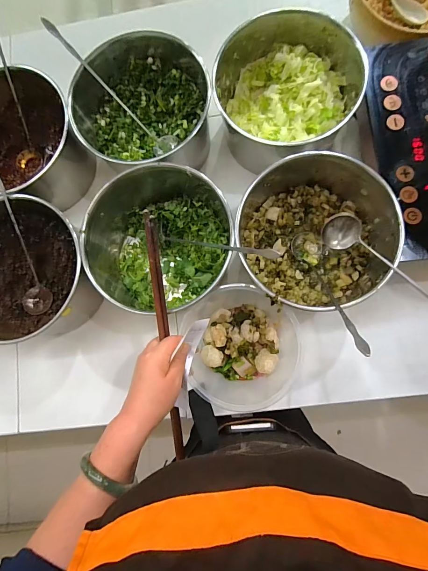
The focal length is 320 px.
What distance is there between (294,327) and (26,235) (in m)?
0.467

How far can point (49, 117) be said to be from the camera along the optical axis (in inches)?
23.21

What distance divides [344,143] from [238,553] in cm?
60.4

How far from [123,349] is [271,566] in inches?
16.26

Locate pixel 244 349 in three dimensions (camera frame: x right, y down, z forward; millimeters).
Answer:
(48, 102, 509)

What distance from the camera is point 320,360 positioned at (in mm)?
524

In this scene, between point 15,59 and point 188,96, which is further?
point 15,59

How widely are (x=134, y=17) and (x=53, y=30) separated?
0.232 metres

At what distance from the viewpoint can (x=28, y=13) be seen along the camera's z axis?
1.686 metres

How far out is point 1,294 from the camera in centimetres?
53.9

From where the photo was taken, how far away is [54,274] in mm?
548

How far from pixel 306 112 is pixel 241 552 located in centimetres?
55.8

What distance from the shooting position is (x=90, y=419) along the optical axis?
544mm

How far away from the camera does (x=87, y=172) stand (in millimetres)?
592

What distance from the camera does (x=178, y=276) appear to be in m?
0.555

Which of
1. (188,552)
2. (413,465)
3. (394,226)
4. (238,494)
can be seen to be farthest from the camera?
(413,465)

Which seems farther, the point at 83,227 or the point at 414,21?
the point at 414,21

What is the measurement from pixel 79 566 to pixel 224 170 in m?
0.550

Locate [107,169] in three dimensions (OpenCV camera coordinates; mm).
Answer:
(-203, -220, 604)

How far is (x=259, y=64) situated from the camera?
0.539 m

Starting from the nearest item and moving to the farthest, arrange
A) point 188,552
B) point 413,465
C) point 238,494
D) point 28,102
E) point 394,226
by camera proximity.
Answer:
1. point 188,552
2. point 238,494
3. point 394,226
4. point 28,102
5. point 413,465

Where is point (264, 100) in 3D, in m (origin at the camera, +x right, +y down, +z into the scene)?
(0.087, -0.319, 0.549)

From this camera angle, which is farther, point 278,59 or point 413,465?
point 413,465
